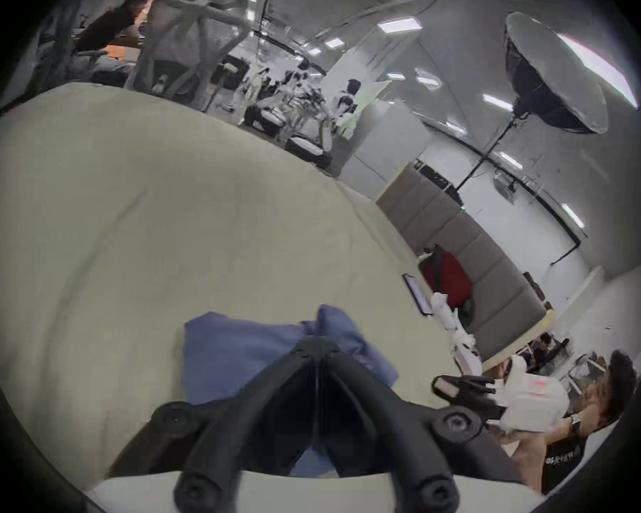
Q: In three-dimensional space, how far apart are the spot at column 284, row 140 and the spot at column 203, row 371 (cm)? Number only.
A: 371.3
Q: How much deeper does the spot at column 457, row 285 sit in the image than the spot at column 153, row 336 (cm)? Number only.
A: 55.9
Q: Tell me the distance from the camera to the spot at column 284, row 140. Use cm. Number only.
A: 312.2
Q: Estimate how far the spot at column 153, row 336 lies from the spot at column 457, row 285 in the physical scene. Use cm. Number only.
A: 90.2
